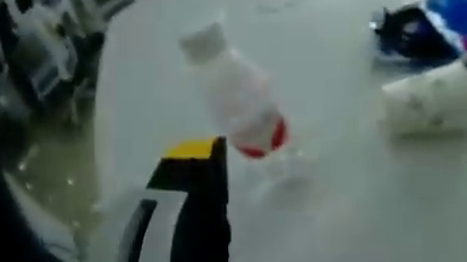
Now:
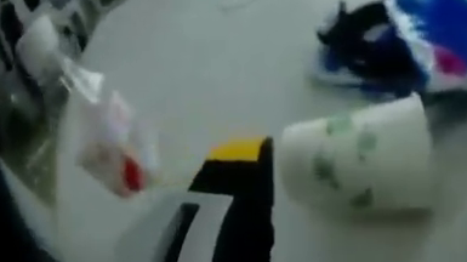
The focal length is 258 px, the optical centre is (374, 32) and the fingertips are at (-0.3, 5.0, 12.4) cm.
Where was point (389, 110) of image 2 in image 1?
[446, 69]
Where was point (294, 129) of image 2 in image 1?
[389, 86]
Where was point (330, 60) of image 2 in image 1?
[384, 46]
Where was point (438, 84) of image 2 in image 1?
[463, 57]
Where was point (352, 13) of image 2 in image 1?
[394, 14]
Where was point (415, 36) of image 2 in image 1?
[444, 28]
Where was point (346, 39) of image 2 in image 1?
[393, 32]
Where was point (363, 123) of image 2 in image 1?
[434, 76]
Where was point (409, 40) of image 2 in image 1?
[440, 30]
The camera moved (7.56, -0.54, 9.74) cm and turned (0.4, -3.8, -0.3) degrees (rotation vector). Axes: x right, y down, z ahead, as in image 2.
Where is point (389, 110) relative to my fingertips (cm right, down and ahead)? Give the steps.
In image 1: (446, 69)
Lens distortion: small
Corrected for the turn = (446, 69) rotated by (-0.4, 3.8, 0.3) degrees = (465, 72)
Disparity in x = 465 − 389 = 76 px
Pixels from centre = 465 − 374 = 91 px
Depth = (focal length × move right − pixels from centre × move ahead) / disparity = (258 × 7.56 − 91 × 9.74) / 76 = (1950.48 − 886.34) / 76 = 1064.14 / 76 = 14.0 cm
Right of the camera ≈ 0.9 cm
Down from the camera ≈ 4.4 cm
Offset = (right, down, depth) − fingertips = (0.9, 4.4, 14.0) − (-0.3, 5.0, 12.4) = (1.2, -0.6, 1.6) cm
Would the fingertips close on that exact spot? maybe
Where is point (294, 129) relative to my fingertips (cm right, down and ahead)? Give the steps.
In image 1: (389, 86)
Lens distortion: large, but it mostly cancels out here
Corrected for the turn = (389, 86) rotated by (-0.4, 3.8, 0.3) degrees = (406, 88)
Disparity in x = 406 − 294 = 112 px
Pixels from centre = 406 − 374 = 32 px
Depth = (focal length × move right − pixels from centre × move ahead) / disparity = (258 × 7.56 − 32 × 9.74) / 112 = (1950.48 − 311.68) / 112 = 1638.8 / 112 = 14.6 cm
Right of the camera ≈ -5.0 cm
Down from the camera ≈ 6.0 cm
Offset = (right, down, depth) − fingertips = (-5.0, 6.0, 14.6) − (-0.3, 5.0, 12.4) = (-4.7, 1.0, 2.2) cm
Would the fingertips close on that exact spot? no
